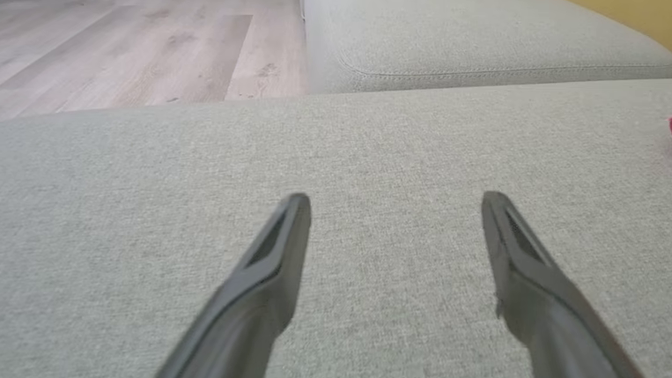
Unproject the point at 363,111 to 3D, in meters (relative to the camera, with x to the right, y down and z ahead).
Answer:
(0.022, -0.063, 0.345)

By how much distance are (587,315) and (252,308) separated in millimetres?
56

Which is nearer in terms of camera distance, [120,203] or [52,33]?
[120,203]

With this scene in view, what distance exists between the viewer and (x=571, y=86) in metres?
0.39

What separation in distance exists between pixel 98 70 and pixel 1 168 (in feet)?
4.77

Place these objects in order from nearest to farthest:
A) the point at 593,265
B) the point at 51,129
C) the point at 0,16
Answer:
the point at 593,265 < the point at 51,129 < the point at 0,16

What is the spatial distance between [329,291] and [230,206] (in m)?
0.08

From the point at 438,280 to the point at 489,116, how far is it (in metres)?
0.18

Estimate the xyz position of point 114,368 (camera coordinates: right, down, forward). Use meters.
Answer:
(-0.080, 0.065, 0.167)

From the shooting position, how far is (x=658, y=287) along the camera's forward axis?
0.17m

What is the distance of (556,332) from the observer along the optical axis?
6.6 cm

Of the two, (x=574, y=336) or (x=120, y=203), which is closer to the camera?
(x=574, y=336)

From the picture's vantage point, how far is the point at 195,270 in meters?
0.20

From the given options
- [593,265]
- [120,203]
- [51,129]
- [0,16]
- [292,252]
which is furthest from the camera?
[0,16]

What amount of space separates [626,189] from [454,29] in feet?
1.49

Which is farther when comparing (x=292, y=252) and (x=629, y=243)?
(x=629, y=243)

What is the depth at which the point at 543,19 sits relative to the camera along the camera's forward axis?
641 mm

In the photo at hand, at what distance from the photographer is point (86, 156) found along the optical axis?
30.5 centimetres

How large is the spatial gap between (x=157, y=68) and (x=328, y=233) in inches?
61.50

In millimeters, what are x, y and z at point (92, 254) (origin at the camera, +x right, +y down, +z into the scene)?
(-113, 30, 218)

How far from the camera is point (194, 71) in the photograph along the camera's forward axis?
5.057ft

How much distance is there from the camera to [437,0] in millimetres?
740

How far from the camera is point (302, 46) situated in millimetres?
1778
